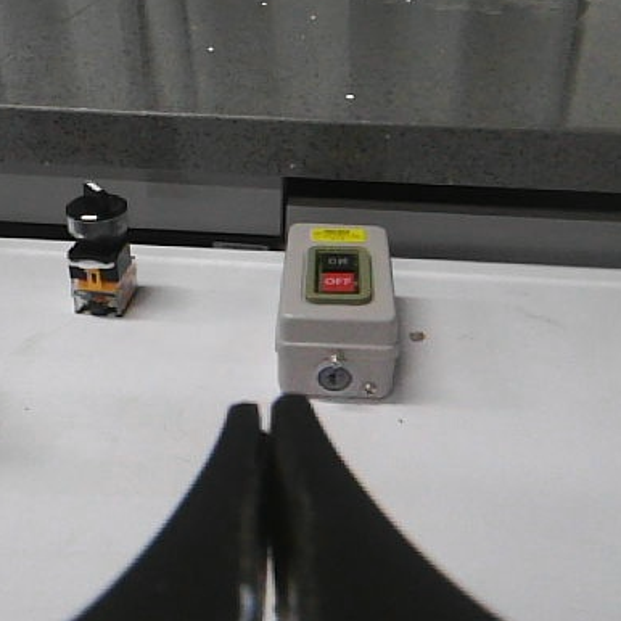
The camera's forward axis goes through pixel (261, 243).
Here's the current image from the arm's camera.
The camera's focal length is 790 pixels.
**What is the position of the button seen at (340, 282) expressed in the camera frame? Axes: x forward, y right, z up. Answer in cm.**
[39.9, 3.9, -2.0]

